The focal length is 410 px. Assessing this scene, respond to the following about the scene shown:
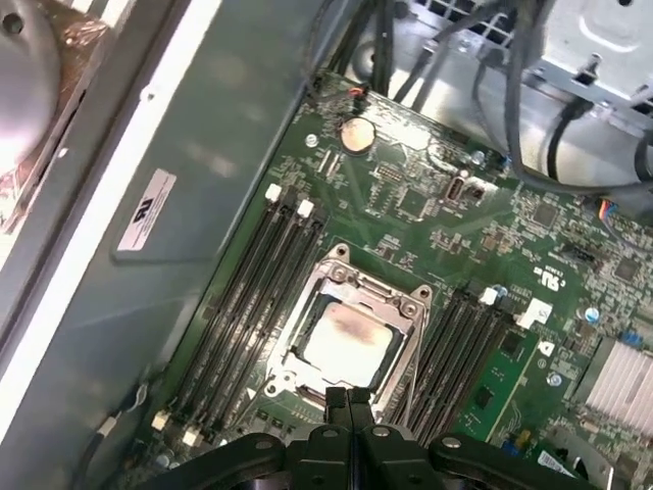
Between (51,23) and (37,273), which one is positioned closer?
(37,273)

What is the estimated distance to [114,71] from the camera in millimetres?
97

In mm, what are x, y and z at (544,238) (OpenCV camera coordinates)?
(132, -7, 242)

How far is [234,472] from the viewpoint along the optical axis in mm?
95

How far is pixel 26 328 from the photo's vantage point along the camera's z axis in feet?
0.324

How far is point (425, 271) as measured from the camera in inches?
9.59

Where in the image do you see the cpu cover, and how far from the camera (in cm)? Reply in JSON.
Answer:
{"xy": [372, 292], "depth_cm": 23.8}

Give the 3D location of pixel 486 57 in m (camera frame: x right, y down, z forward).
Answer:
(0.104, -0.123, 0.257)

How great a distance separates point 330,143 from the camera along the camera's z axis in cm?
24.6

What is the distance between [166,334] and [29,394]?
0.133 metres

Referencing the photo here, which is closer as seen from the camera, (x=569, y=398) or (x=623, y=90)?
(x=623, y=90)

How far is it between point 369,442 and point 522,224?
18.5 centimetres

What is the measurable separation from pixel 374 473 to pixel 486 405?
146 mm

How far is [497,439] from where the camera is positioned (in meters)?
0.241

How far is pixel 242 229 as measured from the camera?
0.813 ft

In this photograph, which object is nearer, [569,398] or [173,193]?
[173,193]

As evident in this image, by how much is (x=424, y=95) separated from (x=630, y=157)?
0.136m

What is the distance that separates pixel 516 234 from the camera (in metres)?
0.242
